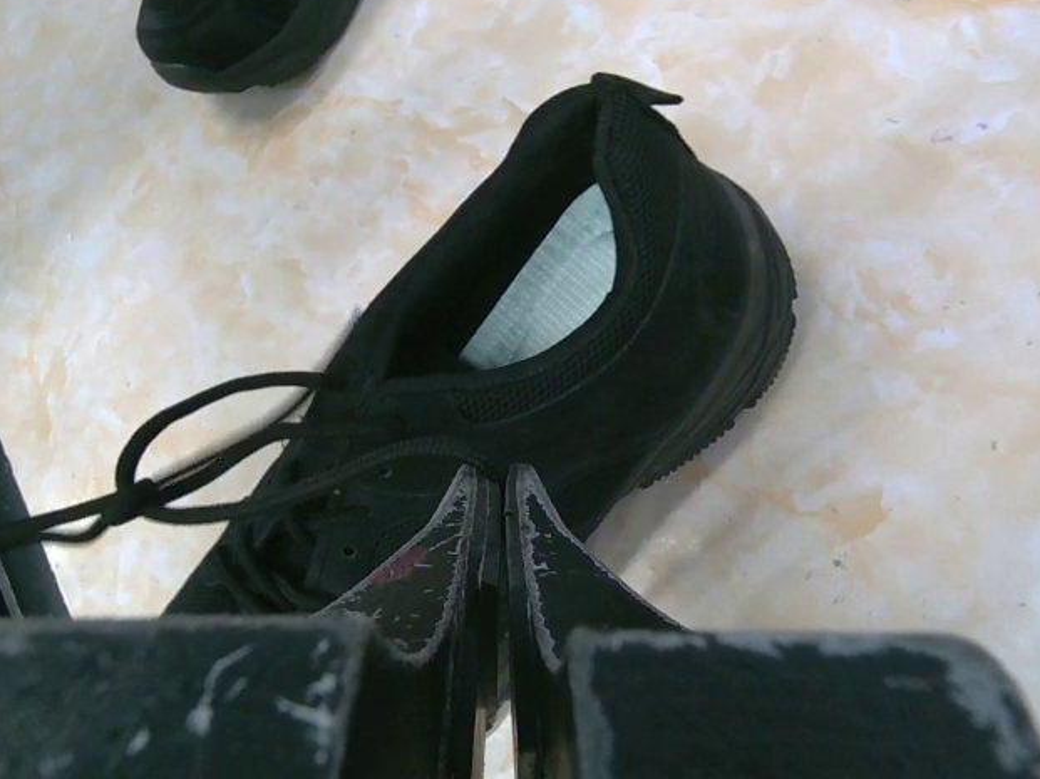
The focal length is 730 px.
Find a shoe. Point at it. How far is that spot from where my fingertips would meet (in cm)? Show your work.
Where the fingertips would meet: at (501, 482), depth ≈ 14.9 cm
Shoe: at (236, 32), depth ≈ 34.1 cm
Ahead = object depth - fingertip depth = 34.1 - 14.9 = 19.2 cm
Right of the fingertips ≈ -13.1 cm
Down from the fingertips ≈ -18.6 cm
Total distance = sqrt(ahead^2 + right^2 + down^2) = sqrt(19.2^2 + (-13.1)^2 + (-18.6)^2) = 29.8 cm
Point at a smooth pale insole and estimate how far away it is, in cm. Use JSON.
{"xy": [558, 292], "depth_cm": 23.8}
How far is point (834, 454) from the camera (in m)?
0.242
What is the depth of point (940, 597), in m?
0.220
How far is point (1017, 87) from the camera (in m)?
0.257
